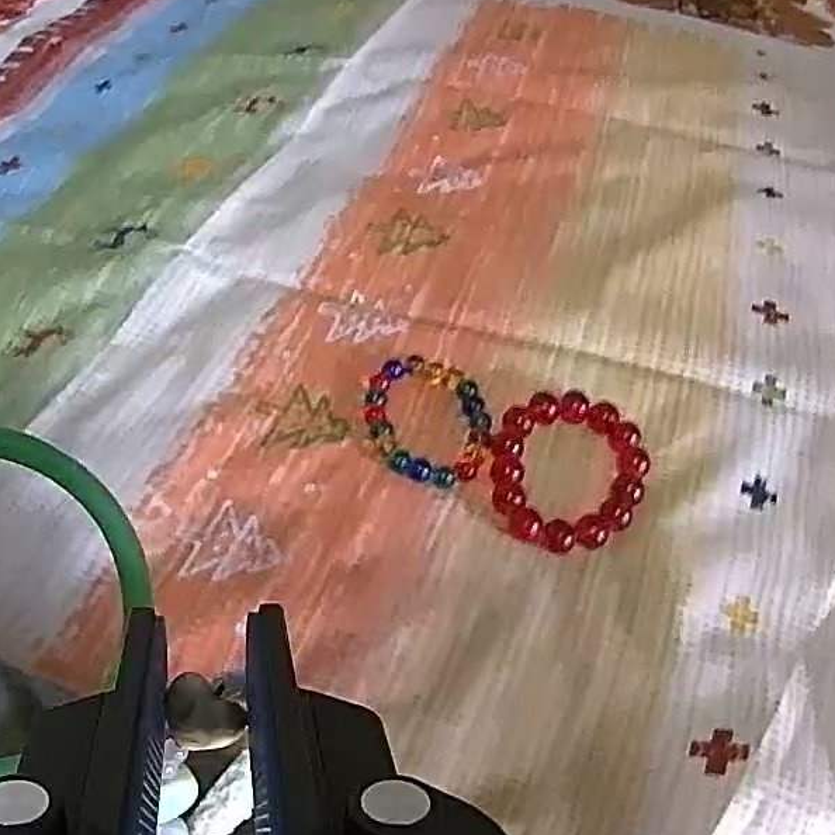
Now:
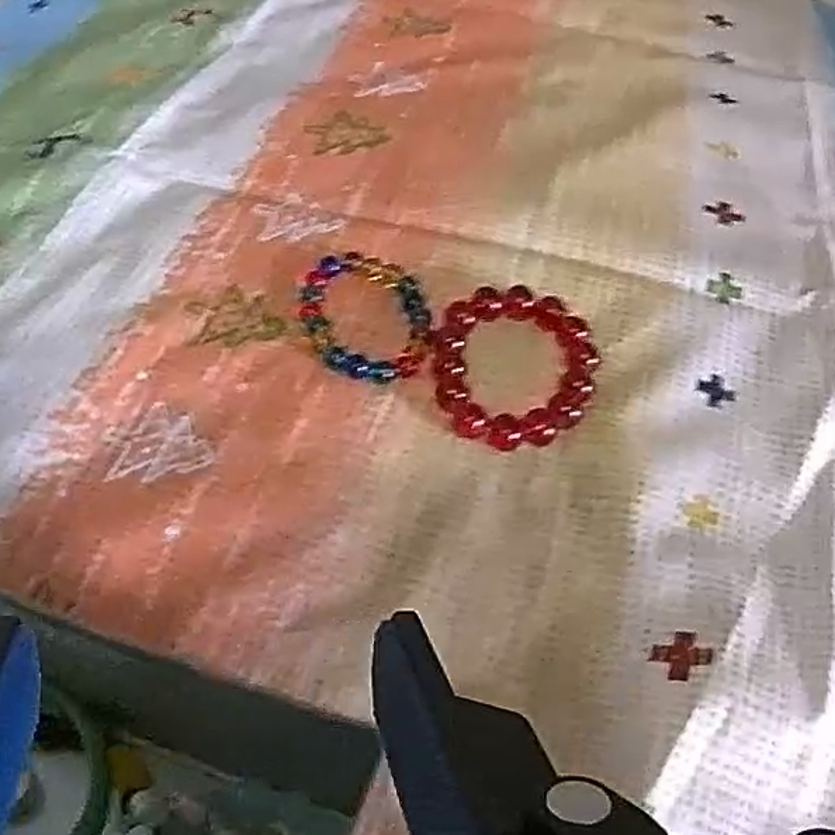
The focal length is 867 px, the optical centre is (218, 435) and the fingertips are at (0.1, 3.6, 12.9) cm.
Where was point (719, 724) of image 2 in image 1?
[751, 816]
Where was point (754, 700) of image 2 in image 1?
[785, 793]
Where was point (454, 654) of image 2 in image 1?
[506, 750]
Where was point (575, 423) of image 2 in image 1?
[625, 527]
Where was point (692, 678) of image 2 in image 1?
[728, 772]
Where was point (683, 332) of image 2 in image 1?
[729, 435]
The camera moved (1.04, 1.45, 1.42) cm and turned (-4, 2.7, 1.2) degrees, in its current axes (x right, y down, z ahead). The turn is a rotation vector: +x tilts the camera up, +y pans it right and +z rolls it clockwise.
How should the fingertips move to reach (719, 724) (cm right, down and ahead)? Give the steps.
Same point in image 1: (751, 816)
Lens distortion: too large to triangulate
Depth by eye ≈ 21.1 cm
Right of the camera ≈ 14.6 cm
Down from the camera ≈ 8.4 cm
Offset = (right, down, depth) - fingertips = (14.6, 8.4, 21.1) - (0.1, 3.6, 12.9) = (14.5, 4.8, 8.2) cm
Would closing now pinch that exact spot? no
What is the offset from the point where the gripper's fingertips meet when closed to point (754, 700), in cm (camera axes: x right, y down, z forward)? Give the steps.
Same point in image 1: (785, 793)
Lens distortion: too large to triangulate
Depth by eye ≈ 21.3 cm
Right of the camera ≈ 15.9 cm
Down from the camera ≈ 7.9 cm
Offset = (right, down, depth) - fingertips = (15.9, 7.9, 21.3) - (0.1, 3.6, 12.9) = (15.8, 4.3, 8.4) cm
Would closing now pinch that exact spot? no
